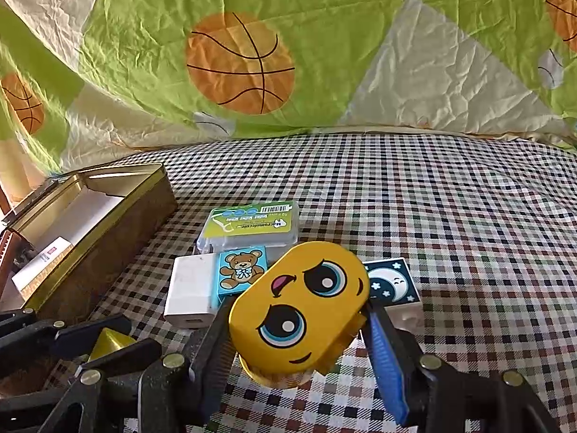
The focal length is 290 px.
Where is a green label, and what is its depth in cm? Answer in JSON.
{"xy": [271, 217], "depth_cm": 22.6}
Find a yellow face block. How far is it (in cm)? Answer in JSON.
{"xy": [297, 318], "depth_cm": 10.1}
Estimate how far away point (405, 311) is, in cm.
14.1
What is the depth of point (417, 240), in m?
0.223
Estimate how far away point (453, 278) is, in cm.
18.8
